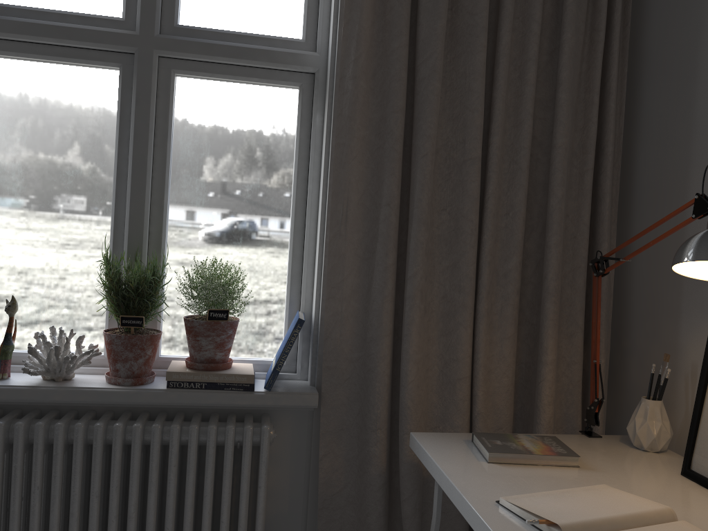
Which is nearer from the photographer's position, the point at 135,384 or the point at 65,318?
the point at 135,384

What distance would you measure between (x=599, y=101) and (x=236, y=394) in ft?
4.43

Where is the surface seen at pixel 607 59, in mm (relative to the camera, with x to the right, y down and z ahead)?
(739, -594, 1789)

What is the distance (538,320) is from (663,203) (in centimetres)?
46

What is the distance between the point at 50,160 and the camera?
177 cm

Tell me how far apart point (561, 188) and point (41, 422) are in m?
1.51

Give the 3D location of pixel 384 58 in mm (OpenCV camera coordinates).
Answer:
(83, -566, 1692)

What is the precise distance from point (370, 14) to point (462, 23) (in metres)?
0.26

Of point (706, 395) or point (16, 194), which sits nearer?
point (706, 395)

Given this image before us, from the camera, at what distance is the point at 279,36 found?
1.86 meters

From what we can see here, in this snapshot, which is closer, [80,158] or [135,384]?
[135,384]

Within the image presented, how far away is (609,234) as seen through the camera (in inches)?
69.4

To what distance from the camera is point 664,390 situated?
1.50 m

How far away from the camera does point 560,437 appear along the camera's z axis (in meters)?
1.58

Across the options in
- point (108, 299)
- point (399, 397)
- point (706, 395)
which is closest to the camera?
point (706, 395)

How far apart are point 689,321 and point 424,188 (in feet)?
2.46

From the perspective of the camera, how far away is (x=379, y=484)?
1677 millimetres

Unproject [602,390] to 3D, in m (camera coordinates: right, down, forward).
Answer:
(0.65, 0.33, 1.60)

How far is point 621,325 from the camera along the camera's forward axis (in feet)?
5.99

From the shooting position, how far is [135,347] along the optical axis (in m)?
1.64

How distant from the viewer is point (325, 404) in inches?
67.9

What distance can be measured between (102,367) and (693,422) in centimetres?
154

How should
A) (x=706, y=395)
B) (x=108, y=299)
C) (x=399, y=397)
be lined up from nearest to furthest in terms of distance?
(x=706, y=395) → (x=108, y=299) → (x=399, y=397)
